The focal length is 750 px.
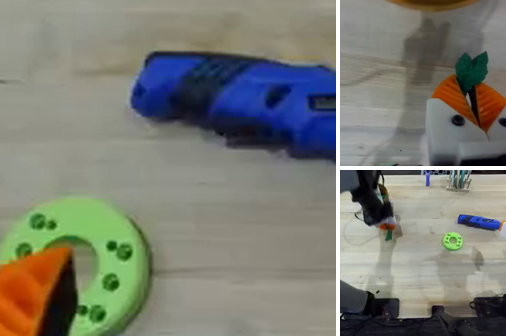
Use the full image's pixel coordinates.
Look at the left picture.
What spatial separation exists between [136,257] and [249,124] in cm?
10.1

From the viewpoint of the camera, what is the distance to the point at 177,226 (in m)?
0.454

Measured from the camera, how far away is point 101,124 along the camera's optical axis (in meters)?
0.492

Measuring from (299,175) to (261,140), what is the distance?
32 mm

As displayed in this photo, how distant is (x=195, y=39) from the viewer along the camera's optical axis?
1.649 feet

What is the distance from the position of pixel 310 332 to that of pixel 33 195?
19.3 centimetres

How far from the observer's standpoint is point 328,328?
41.1 centimetres

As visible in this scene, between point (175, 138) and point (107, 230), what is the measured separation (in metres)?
0.078

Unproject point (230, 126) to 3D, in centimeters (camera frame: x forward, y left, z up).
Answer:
(44.6, -3.8, 2.5)

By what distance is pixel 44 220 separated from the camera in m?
0.457

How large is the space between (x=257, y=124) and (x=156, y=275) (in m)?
0.107

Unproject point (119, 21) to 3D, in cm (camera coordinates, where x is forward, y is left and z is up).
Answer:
(52.1, 3.2, 9.9)

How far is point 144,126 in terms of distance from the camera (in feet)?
1.592

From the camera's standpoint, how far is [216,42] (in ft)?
1.636

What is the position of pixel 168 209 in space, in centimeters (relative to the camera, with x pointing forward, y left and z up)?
(45.9, -0.1, -2.6)

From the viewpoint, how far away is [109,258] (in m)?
0.433

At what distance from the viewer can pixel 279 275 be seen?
1.406 ft
